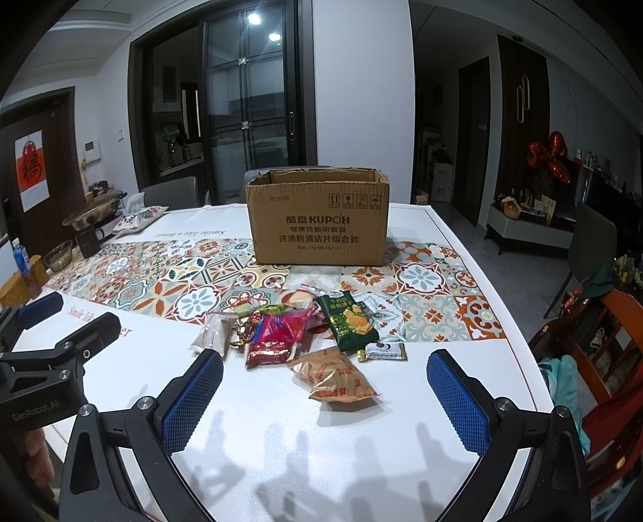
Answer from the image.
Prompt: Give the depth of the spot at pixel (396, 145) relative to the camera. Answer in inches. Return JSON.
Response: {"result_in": 51.4}

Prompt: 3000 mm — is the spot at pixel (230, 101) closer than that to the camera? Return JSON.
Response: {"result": true}

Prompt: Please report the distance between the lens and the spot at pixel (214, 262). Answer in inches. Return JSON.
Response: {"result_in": 18.7}

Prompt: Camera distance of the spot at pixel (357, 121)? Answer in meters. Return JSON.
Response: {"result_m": 1.256}

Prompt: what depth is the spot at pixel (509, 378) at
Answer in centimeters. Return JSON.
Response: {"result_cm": 22.0}

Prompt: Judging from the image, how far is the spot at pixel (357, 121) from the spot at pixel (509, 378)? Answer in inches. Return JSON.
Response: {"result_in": 58.0}

